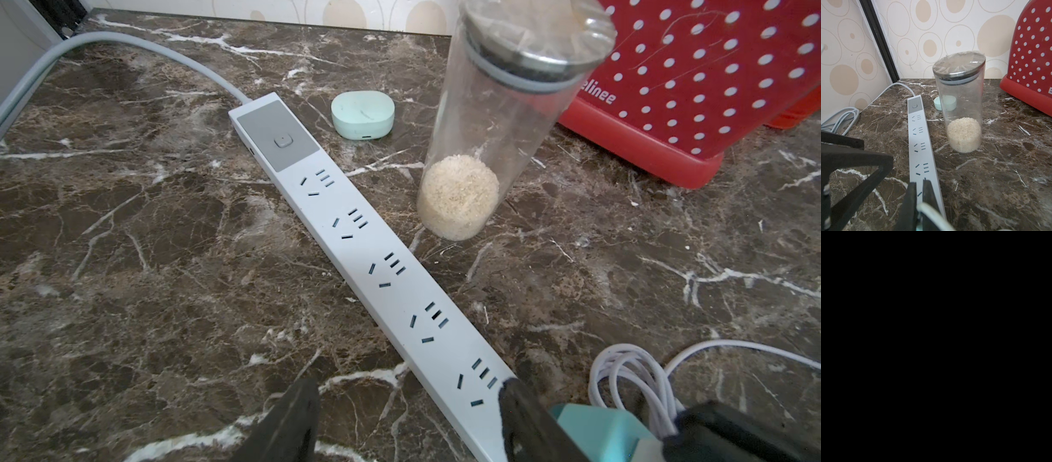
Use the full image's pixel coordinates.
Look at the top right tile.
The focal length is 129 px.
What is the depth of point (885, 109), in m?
0.443
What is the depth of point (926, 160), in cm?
21.9
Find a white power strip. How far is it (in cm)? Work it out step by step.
Pixel: (918, 144)
Edge pixels: (909, 162), (934, 157)
Span in the image = sqrt((934 - 909)^2 + (162 - 157)^2) = 25 px
Actual span ≈ 4.5 cm
Distance = focal length * actual span / span in the image = 129 * 4.5 / 25 = 23.2 cm
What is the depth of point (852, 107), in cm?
50.0
